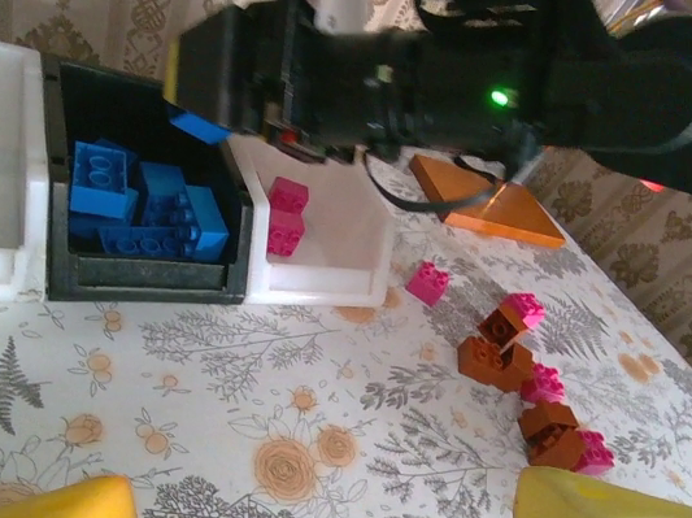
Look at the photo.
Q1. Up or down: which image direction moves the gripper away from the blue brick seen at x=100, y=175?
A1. down

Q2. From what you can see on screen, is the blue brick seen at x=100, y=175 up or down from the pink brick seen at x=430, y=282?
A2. up

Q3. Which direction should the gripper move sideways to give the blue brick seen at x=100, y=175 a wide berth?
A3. right

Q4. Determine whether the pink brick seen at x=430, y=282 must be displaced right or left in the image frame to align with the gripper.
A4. left

